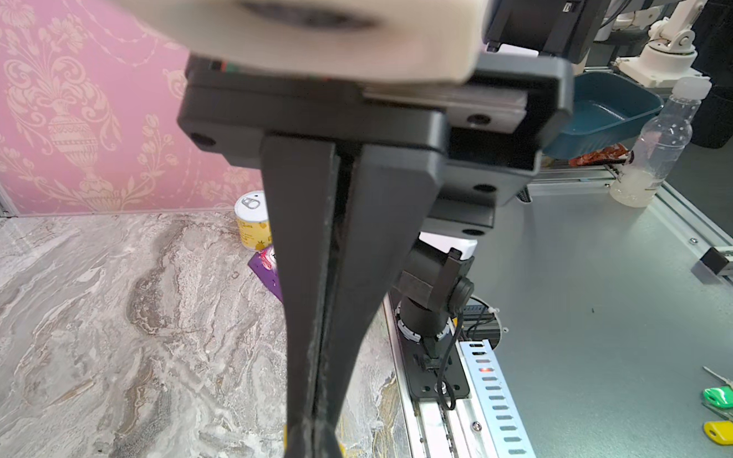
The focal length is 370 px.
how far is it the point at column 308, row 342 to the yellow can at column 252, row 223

49.9 centimetres

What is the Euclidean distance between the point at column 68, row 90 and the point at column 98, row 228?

22.0 centimetres

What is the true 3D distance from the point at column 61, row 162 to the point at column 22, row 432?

45.6 centimetres

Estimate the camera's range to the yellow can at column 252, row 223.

56.4 centimetres

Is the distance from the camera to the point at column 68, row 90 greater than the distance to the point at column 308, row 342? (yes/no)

Yes

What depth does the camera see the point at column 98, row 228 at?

60.3 centimetres

